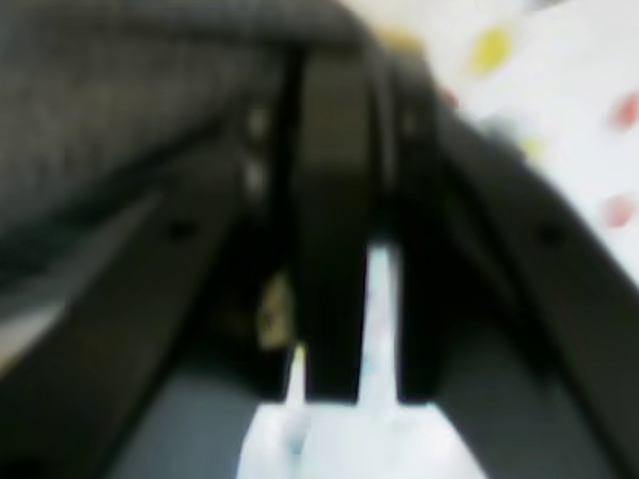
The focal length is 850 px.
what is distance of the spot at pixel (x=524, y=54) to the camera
8.3 in.
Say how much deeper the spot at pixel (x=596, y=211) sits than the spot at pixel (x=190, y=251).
5.3 in.
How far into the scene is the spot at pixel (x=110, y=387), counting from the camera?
2.7 in.
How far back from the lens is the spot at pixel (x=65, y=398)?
2.6 in.
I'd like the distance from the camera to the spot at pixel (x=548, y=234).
3.3 in.
